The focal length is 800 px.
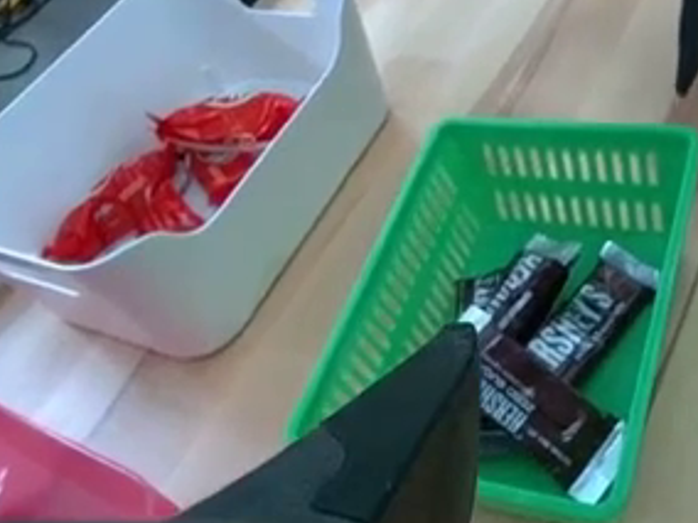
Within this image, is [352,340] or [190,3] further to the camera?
[190,3]

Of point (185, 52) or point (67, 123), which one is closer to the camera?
point (67, 123)

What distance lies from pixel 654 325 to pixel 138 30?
338 mm

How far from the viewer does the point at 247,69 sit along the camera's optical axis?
0.489m

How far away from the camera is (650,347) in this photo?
0.233 metres

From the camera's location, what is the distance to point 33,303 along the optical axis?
457 millimetres

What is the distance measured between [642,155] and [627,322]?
6.6 cm

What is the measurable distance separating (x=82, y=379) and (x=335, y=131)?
0.165m

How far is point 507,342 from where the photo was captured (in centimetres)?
28.4

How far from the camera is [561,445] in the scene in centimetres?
26.8

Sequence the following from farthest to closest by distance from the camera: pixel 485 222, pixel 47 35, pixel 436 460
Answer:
1. pixel 47 35
2. pixel 485 222
3. pixel 436 460

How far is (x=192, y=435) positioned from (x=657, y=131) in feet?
0.751

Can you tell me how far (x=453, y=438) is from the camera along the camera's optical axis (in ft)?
0.276

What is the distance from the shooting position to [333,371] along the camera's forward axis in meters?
0.281

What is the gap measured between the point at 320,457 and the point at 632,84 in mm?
361

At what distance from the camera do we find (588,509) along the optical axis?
0.696ft

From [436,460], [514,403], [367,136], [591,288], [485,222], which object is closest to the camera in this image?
[436,460]

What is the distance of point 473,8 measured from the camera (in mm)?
476

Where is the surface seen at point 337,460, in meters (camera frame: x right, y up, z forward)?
(-0.001, -0.017, 0.071)

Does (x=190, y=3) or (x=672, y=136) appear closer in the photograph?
(x=672, y=136)

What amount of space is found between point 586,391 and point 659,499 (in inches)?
1.88

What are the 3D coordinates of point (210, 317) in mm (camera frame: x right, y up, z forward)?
(-57, -24, 367)

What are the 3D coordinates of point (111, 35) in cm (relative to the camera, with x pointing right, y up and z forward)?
(-12.2, 12.1, 45.2)
